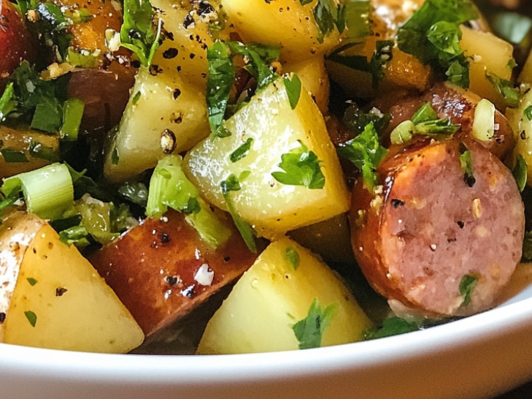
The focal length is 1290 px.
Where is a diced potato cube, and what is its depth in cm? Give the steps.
Position in the image: (285, 307)
Edges: (208, 323), (351, 294)
Apparent size = √((351 - 208)² + (323 - 294)²) = 146 px
True size ≈ 2.6 cm
Depth = focal length × true size / apparent size = 1290 × 2.6 / 146 = 23.0 cm
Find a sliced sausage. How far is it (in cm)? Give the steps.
Position in the image: (439, 229)
Edges: (400, 312), (479, 144)
Apparent size = √((479 - 400)² + (312 - 144)²) = 186 px
True size ≈ 3.2 cm
Depth = focal length × true size / apparent size = 1290 × 3.2 / 186 = 22.2 cm
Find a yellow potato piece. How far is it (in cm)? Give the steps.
Position in the image: (265, 161)
Edges: (206, 138), (348, 199)
Apparent size = √((348 - 206)² + (199 - 138)²) = 155 px
True size ≈ 2.7 cm
Depth = focal length × true size / apparent size = 1290 × 2.7 / 155 = 22.5 cm
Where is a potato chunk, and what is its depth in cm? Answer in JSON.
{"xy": [34, 295], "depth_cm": 22.0}
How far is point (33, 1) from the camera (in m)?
0.242
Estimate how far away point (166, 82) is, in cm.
23.6
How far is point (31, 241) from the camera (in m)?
0.224
